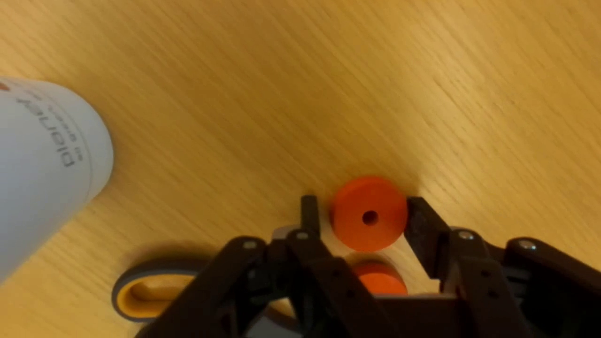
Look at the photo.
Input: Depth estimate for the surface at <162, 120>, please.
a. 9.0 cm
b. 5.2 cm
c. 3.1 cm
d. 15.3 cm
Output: d.
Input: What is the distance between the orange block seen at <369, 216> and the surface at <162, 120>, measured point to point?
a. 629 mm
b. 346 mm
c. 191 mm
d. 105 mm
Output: d.
